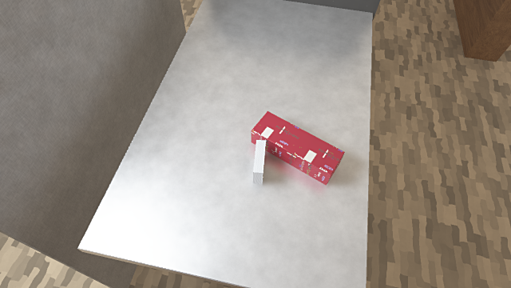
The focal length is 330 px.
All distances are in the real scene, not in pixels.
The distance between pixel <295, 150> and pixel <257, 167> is 110 mm.
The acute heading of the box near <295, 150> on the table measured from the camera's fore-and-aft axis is 58°.
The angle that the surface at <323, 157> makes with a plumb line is 90°.
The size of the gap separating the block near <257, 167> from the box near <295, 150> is 8 mm.
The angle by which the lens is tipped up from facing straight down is 33°.
